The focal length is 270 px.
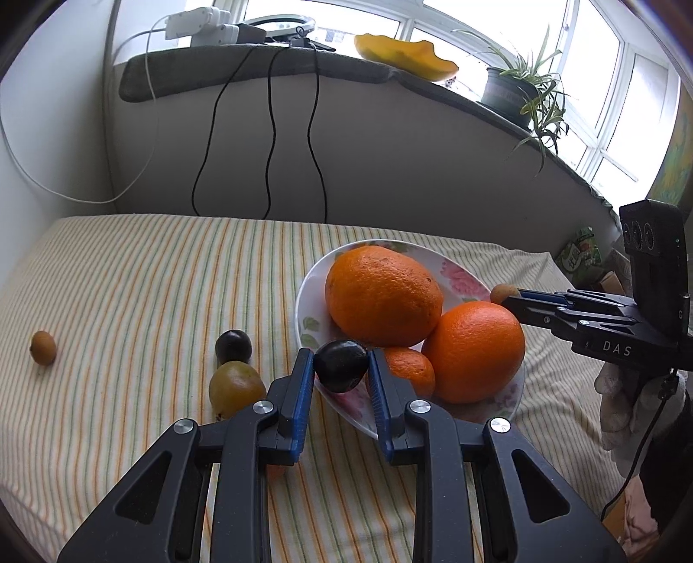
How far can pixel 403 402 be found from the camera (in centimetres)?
8.3

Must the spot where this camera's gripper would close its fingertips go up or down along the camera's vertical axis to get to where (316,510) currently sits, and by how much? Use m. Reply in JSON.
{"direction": "down", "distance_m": 0.084}

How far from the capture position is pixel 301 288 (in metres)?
0.171

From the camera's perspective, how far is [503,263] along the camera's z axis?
0.321 metres

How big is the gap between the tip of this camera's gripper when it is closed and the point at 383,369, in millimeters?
32

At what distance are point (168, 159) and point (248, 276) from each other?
0.960 ft

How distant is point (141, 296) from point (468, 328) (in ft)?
0.766

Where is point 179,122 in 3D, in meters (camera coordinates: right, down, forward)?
(-0.240, -0.244, 0.281)

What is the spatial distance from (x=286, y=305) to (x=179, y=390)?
10.1 centimetres

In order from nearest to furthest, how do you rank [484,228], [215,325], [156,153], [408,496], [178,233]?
[408,496] < [215,325] < [178,233] < [156,153] < [484,228]

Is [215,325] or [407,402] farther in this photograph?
[215,325]

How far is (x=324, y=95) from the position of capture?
0.305 m

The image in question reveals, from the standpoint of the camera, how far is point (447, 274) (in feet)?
0.756

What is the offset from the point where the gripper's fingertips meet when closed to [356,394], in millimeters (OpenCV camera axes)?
(8, 24, 10)

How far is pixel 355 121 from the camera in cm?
34.3

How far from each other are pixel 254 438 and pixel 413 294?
0.336 feet

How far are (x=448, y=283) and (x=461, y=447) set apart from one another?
0.183 metres

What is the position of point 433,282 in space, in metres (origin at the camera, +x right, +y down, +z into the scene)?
(0.054, -0.004, 0.152)

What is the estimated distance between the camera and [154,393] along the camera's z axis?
126 mm

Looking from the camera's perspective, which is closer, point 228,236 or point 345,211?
point 228,236

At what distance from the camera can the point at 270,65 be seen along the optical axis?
25.3 centimetres

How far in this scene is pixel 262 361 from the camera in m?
0.164

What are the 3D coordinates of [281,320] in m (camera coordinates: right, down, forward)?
(-0.044, 0.023, 0.188)

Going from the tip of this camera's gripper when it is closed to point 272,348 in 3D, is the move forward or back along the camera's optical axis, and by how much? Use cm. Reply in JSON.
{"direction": "forward", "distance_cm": 4.1}

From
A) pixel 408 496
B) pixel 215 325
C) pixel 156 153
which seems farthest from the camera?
pixel 156 153

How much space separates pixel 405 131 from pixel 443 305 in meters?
0.302

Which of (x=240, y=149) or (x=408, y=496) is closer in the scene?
(x=408, y=496)
